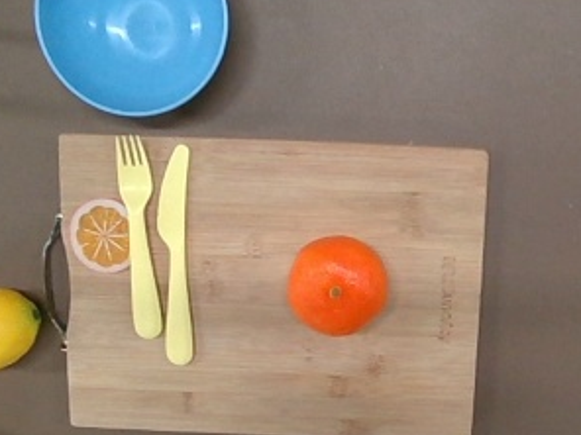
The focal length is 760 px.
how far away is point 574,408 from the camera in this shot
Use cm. 59.7 centimeters
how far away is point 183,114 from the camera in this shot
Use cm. 61.1 centimeters
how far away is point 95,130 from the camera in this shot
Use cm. 62.1 centimeters
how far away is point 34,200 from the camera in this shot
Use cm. 63.4 centimeters
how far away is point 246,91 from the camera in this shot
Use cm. 60.3 centimeters
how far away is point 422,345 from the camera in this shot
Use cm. 59.6 centimeters
